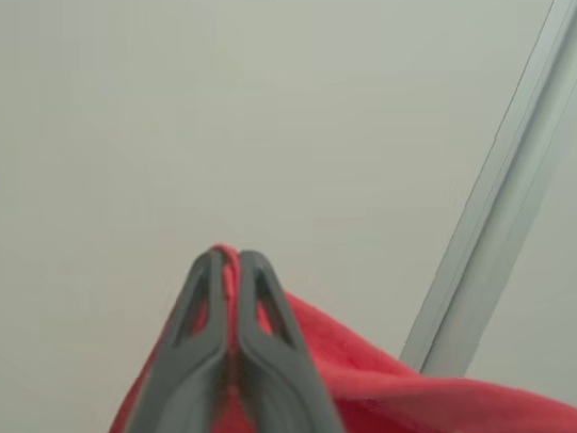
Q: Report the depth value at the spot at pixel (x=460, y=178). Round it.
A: Roughly 20in.
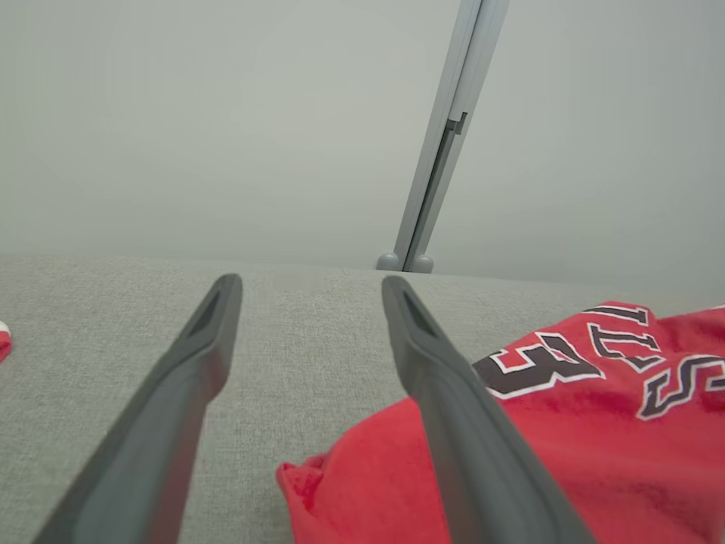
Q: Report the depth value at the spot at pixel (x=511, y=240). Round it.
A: Roughly 30in.
